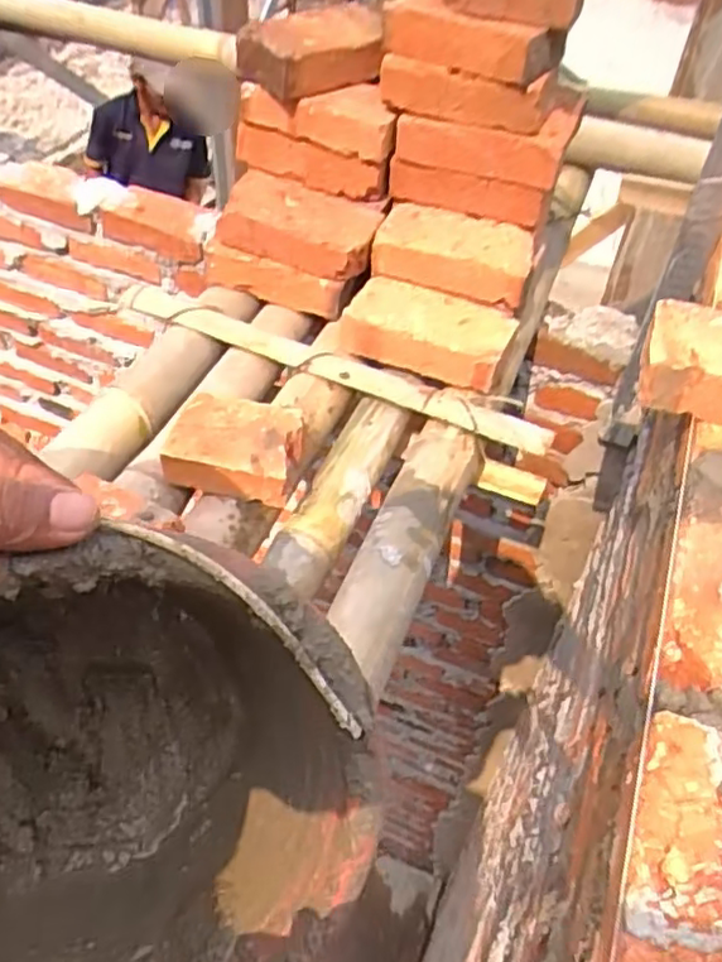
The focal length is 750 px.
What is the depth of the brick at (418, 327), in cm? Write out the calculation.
Endpoints: (344, 308), (502, 358)
Physical size: about 16.6 cm
Size in pixels = sqrt((502 - 344)^2 + (358 - 308)^2) = 166 px
Distance from the camera = focal length * physical size / size in pixels = 750 * 16.6 / 166 = 75.0 cm
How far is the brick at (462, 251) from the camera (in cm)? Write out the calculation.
Endpoints: (375, 233), (529, 274)
Physical size: about 16.4 cm
Size in pixels = sqrt((529 - 375)^2 + (274 - 233)^2) = 159 px
Distance from the camera = focal length * physical size / size in pixels = 750 * 16.4 / 159 = 77.4 cm
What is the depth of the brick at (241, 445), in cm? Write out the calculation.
Endpoints: (161, 446), (299, 474)
Physical size: about 11.7 cm
Size in pixels = sqrt((299 - 161)^2 + (474 - 446)^2) = 141 px
Distance from the camera = focal length * physical size / size in pixels = 750 * 11.7 / 141 = 62.2 cm
